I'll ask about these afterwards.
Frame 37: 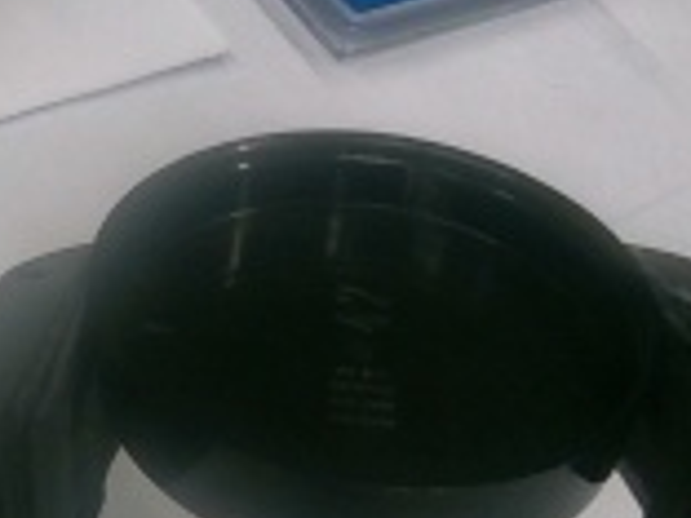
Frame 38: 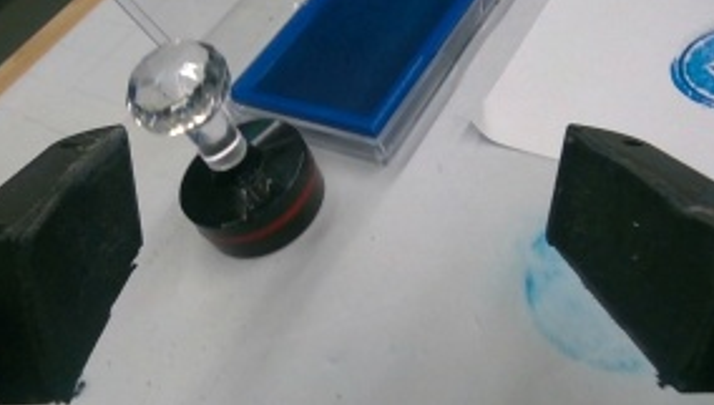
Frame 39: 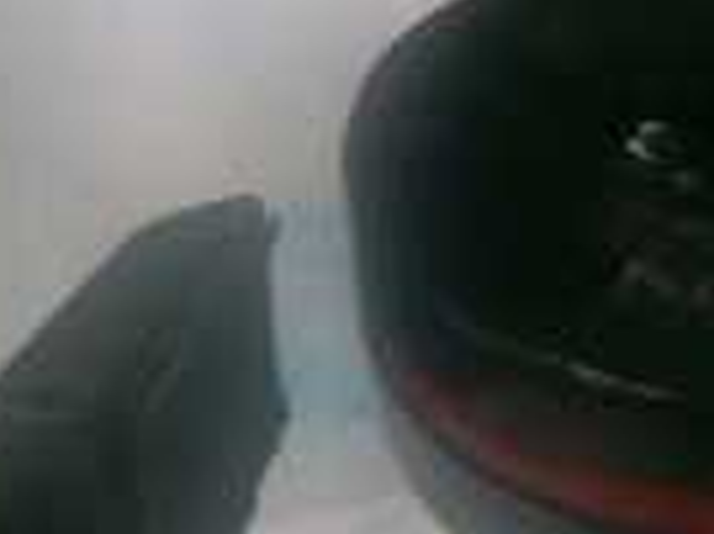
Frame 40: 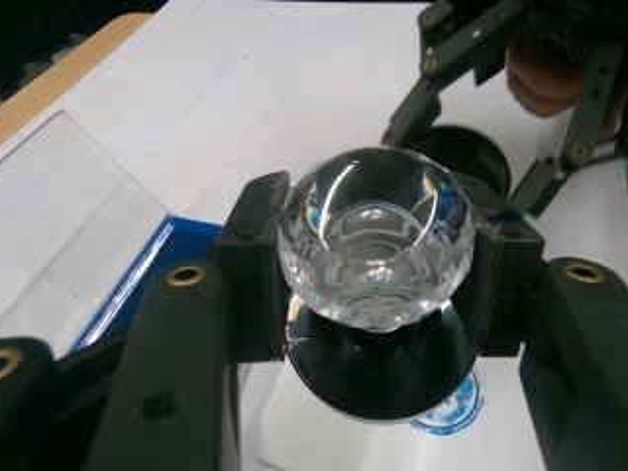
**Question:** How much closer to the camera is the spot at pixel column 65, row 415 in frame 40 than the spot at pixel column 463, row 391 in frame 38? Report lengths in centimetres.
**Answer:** 8.8 centimeters

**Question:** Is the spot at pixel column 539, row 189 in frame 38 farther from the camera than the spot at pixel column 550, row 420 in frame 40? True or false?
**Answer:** true

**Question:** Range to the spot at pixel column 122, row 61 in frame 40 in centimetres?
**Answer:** 46.1 centimeters

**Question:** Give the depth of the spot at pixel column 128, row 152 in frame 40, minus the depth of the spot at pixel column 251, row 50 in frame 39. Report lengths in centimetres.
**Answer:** 11.2 centimeters

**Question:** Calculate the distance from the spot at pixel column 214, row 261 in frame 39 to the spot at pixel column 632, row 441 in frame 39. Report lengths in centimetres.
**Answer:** 3.5 centimeters

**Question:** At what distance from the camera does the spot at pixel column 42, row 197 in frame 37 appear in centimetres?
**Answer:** 18.0 centimeters

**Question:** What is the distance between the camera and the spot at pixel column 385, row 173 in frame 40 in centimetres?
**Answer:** 9.9 centimeters

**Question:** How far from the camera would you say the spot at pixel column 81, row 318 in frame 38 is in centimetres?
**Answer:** 7.8 centimeters

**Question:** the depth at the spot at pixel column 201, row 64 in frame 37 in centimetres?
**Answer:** 21.4 centimeters

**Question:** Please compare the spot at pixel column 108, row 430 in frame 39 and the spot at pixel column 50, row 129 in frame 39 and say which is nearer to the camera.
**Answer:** the spot at pixel column 108, row 430 in frame 39

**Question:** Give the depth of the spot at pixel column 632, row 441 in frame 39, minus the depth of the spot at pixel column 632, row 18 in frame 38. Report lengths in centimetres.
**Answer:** -13.7 centimeters

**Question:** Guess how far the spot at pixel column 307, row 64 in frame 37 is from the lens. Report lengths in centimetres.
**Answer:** 22.4 centimeters

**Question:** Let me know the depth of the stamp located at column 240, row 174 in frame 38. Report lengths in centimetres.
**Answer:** 19.2 centimeters

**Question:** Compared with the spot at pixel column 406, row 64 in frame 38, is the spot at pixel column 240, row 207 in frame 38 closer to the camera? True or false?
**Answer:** true

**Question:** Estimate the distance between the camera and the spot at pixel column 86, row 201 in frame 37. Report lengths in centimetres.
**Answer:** 18.2 centimeters

